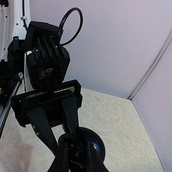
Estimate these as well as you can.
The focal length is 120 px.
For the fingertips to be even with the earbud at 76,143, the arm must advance 1.2 cm.
